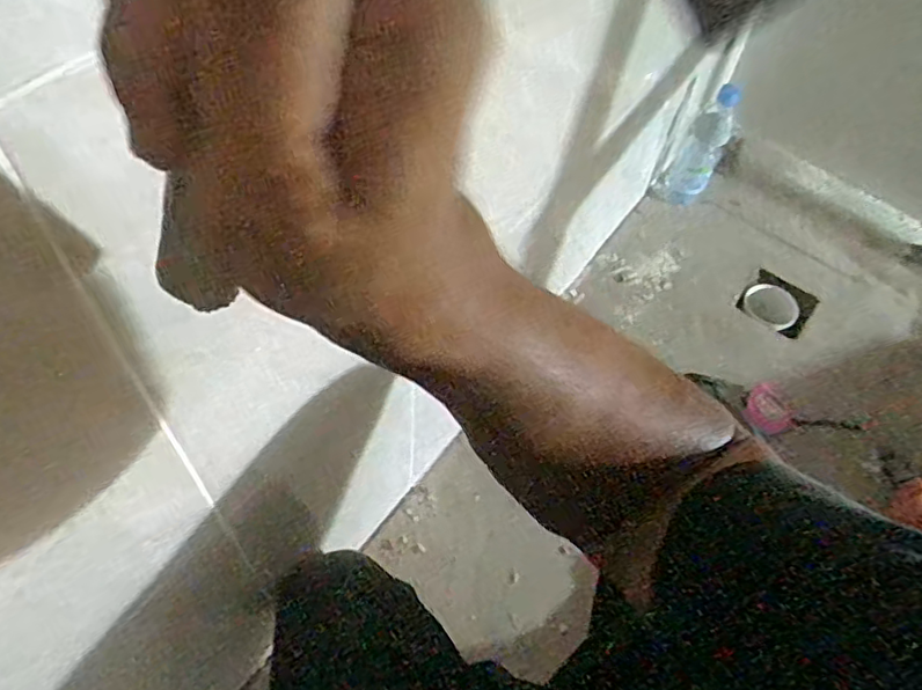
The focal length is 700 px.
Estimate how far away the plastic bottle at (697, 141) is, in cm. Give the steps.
Opposite edges: (740, 90), (661, 200)
Actual size ≈ 23.3 cm
Apparent size = √((740 − 661)² + (200 − 90)²) = 135 px
Depth = focal length × actual size ÷ apparent size = 700 × 23.3 ÷ 135 = 120.8 cm
